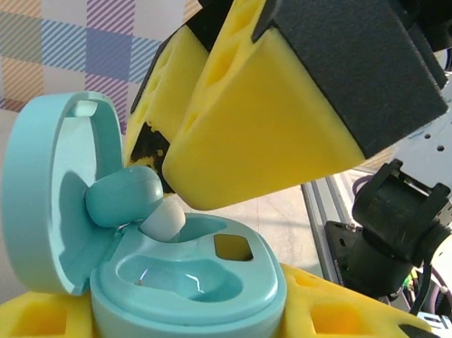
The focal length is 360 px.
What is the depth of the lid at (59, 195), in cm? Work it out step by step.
True size ≈ 3.4 cm
Edges: (49, 292), (70, 94)
Apparent size = √((70 − 49)² + (292 − 94)²) = 199 px
Depth = focal length × true size ÷ apparent size = 360 × 3.4 ÷ 199 = 6.2 cm
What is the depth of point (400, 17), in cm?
9.4
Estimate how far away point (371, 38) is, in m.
0.074
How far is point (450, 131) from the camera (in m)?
0.339
